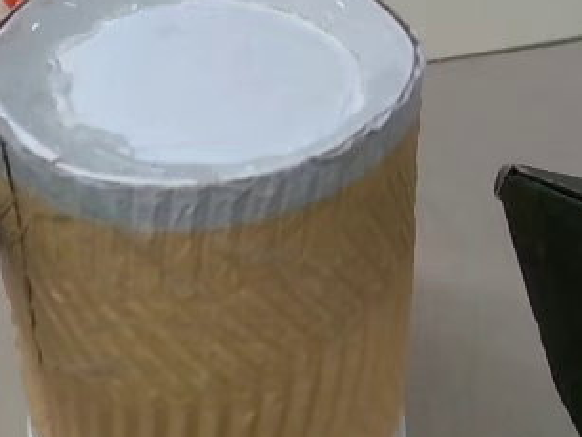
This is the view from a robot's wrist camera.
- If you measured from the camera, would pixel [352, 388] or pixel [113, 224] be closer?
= pixel [113, 224]
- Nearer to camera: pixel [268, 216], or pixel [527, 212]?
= pixel [268, 216]
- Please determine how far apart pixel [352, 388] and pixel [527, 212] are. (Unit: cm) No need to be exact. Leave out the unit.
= 3
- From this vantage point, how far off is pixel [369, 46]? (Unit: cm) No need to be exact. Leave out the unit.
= 9
